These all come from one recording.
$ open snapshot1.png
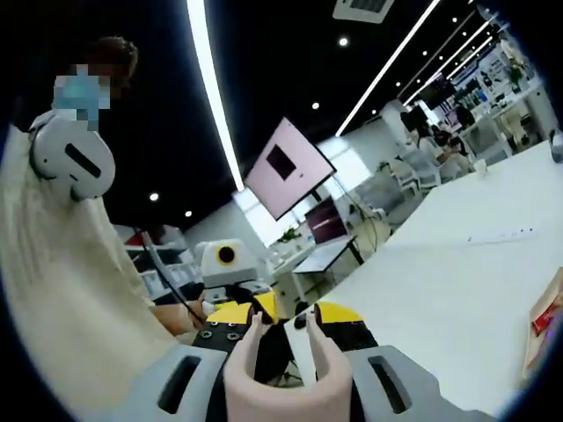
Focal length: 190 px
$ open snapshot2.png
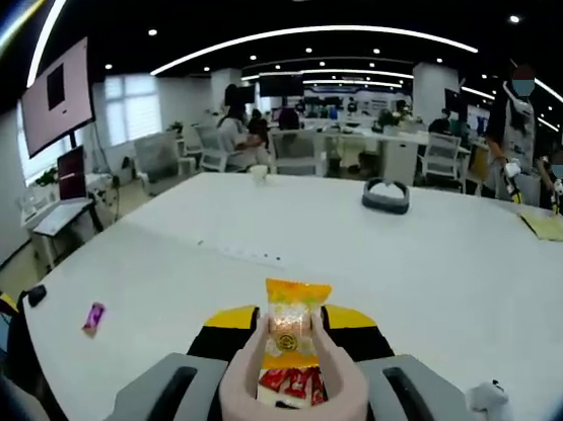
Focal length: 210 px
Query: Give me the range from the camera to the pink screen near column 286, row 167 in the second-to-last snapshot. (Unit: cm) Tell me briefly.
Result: About 94.6 cm.
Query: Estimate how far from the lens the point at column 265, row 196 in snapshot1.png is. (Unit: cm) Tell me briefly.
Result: Close to 119.2 cm.
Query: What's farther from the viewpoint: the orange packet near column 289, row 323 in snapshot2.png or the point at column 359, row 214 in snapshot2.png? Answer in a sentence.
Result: The farther one is the point at column 359, row 214 in snapshot2.png.
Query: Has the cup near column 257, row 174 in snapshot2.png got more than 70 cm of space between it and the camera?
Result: yep
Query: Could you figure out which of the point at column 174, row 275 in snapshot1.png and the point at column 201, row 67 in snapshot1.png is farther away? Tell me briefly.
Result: Probably the point at column 174, row 275 in snapshot1.png.
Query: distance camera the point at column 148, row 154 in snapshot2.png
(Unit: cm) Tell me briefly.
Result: Approximately 203.1 cm.
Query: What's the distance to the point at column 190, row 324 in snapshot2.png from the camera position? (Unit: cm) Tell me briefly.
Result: Looks like 32.9 cm.
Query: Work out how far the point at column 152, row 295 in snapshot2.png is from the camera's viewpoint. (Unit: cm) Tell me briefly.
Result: 38.5 cm from the camera.
